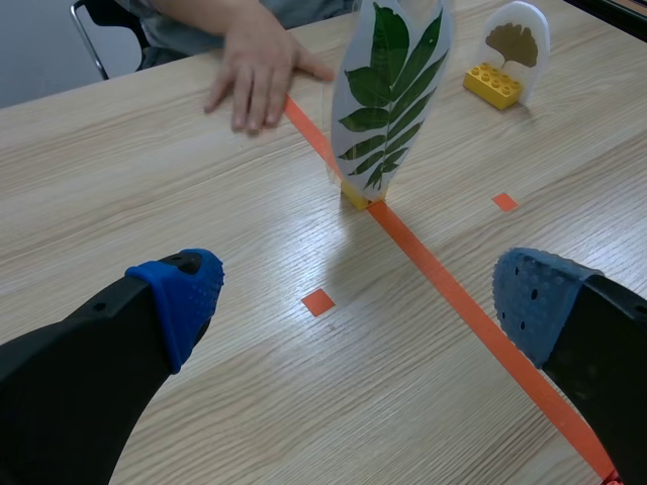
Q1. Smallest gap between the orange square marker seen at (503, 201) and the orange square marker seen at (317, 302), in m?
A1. 0.199

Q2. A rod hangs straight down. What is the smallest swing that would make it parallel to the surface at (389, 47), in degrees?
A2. 1

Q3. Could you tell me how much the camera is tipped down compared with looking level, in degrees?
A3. 55

